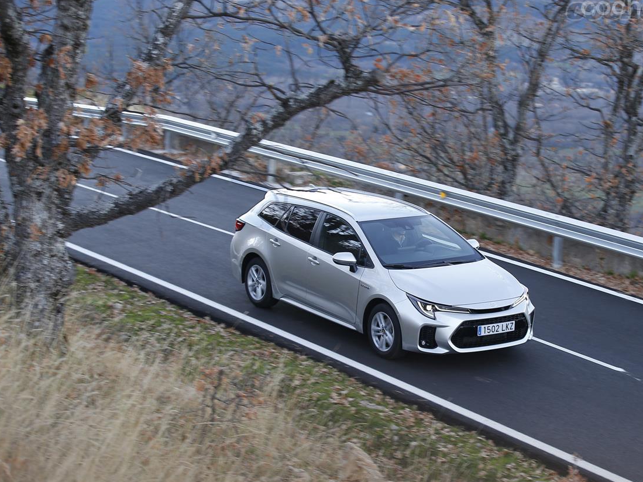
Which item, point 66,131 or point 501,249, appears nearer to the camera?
point 66,131

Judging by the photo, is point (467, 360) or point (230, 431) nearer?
point (230, 431)

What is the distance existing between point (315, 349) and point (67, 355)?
3.55 metres

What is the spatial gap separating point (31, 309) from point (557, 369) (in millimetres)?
5977

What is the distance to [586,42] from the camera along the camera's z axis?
62.4 ft

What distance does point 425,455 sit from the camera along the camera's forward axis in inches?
284

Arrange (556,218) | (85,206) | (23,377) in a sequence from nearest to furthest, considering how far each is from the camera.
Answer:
(23,377)
(85,206)
(556,218)

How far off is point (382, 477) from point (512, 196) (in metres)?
14.4

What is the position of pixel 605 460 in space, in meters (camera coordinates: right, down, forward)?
(2.65, 2.05, 7.17)

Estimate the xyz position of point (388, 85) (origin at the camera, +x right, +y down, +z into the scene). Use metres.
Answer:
(0.70, -1.63, 8.07)

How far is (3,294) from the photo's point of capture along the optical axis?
804cm

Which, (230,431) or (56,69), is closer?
(230,431)

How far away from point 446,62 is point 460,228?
483 cm

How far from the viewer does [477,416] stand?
8036 millimetres

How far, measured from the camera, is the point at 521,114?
1953cm

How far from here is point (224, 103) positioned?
2590 centimetres

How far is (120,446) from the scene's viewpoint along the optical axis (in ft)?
16.7

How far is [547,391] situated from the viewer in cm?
860

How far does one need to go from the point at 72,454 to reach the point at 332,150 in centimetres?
2027

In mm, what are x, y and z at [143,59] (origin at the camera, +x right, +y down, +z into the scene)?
(-2008, -2045, 8742)

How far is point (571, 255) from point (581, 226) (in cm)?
72

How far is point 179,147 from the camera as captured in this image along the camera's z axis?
68.9ft

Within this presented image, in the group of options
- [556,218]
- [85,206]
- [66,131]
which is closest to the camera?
[66,131]
